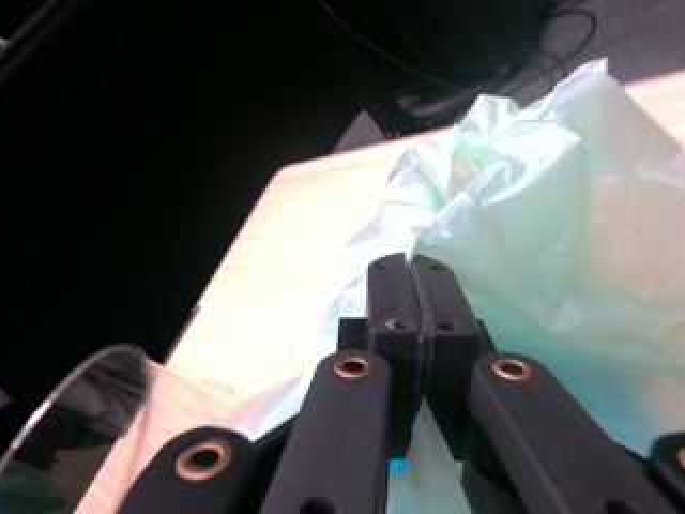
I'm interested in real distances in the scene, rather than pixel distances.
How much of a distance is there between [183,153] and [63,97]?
28.0cm

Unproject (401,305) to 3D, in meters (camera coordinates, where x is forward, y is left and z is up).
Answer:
(0.088, -0.011, -0.009)

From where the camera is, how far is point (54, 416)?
0.988ft

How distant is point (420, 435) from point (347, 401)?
26 millimetres

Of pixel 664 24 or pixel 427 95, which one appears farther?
pixel 427 95

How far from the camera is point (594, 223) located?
0.112 metres

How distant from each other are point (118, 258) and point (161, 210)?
0.501 ft

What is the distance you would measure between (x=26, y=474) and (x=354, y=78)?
144.5 centimetres

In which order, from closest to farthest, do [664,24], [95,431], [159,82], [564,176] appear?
[564,176], [95,431], [159,82], [664,24]

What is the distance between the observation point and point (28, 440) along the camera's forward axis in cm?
29.6

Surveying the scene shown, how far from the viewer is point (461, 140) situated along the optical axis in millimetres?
155

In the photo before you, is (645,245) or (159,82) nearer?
(645,245)

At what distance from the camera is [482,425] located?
0.217ft

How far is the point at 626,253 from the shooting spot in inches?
4.48

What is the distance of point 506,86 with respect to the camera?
5.249ft

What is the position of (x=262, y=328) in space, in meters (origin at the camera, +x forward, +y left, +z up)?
(0.485, 0.082, -0.074)

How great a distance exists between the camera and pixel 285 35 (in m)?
1.398

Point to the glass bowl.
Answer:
(67,440)
